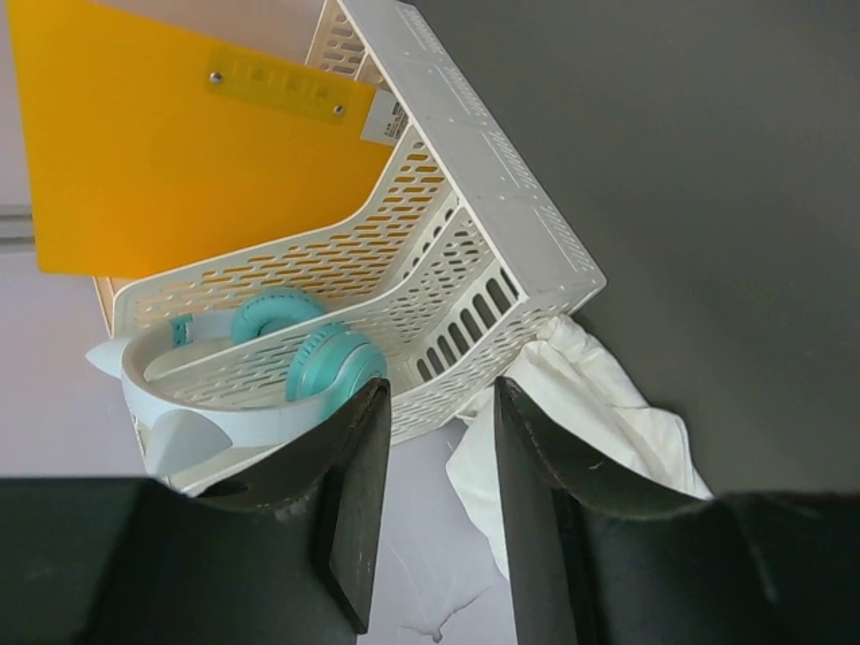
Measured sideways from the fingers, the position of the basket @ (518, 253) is 51 mm to the right.
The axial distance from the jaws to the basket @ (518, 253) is 177 mm.
